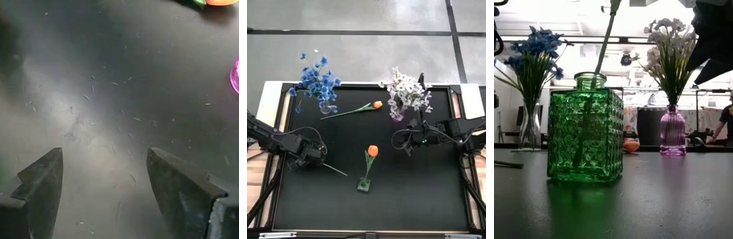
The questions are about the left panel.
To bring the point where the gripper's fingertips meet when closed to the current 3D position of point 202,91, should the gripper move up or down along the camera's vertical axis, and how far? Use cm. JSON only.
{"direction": "up", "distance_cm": 5.2}

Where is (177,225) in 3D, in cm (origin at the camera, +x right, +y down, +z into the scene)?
(2.1, 3.9, 8.2)

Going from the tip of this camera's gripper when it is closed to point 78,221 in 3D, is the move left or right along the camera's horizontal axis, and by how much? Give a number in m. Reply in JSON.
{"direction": "left", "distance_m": 0.043}

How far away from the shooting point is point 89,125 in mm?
277

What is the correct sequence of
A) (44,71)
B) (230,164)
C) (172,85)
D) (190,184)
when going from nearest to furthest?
1. (190,184)
2. (230,164)
3. (172,85)
4. (44,71)

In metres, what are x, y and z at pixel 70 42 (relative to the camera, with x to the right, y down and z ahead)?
(-0.077, -0.119, 0.323)

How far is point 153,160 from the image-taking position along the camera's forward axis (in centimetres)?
10.1

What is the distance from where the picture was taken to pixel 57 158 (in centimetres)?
8.8

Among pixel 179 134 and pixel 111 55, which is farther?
pixel 111 55

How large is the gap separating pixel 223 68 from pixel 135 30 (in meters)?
0.126

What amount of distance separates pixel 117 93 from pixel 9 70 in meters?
0.185

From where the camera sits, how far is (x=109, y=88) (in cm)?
28.9

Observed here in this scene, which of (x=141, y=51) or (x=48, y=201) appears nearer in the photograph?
(x=48, y=201)

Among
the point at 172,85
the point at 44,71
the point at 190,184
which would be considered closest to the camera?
the point at 190,184

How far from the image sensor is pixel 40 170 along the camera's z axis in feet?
0.246

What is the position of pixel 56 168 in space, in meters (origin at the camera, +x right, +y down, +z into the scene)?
(-0.026, 0.020, 0.084)

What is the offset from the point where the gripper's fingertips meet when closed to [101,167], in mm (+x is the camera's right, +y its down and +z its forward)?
(-17, 39, 149)

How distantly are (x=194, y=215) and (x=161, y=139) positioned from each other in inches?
7.49

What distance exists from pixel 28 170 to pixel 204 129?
22.3cm

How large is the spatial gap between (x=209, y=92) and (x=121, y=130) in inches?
4.45

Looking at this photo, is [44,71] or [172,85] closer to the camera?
[172,85]

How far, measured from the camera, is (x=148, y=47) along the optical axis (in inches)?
11.82

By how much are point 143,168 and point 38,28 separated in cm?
28.0

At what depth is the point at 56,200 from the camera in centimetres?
8.7

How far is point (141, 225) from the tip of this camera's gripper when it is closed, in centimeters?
16.0

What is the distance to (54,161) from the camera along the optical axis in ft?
0.272

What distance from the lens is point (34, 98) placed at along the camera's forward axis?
0.991 ft
